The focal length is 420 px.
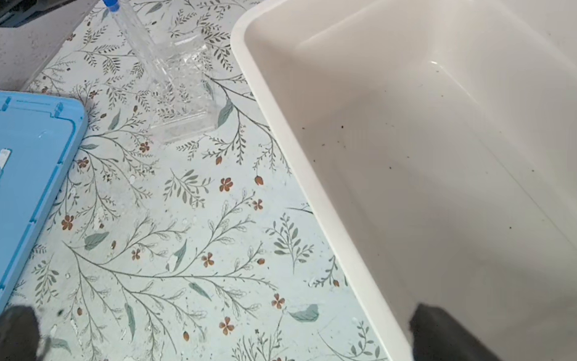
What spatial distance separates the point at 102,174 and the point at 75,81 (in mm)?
175

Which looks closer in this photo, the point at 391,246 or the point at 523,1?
the point at 523,1

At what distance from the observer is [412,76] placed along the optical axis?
48.8cm

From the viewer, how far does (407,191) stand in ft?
1.450

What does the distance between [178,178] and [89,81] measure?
234mm

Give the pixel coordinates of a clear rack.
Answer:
(180,93)

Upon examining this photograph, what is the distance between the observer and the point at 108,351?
0.437 meters

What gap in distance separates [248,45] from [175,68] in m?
0.258

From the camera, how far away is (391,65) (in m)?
0.467

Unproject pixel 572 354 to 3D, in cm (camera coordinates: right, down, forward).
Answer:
(21.0, 11.6, 38.0)

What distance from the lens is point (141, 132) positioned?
530 millimetres

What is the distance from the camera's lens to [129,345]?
435 mm

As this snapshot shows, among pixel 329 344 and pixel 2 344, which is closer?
pixel 2 344

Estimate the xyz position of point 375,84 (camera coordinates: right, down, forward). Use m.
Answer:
(0.097, -0.106, 0.482)

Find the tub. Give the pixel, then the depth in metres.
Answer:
[278, 10], 0.345 metres

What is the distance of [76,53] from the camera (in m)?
0.610

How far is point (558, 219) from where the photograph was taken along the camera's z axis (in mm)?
412

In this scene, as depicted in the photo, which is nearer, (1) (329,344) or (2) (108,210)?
(1) (329,344)

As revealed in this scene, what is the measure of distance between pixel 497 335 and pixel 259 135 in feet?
0.914
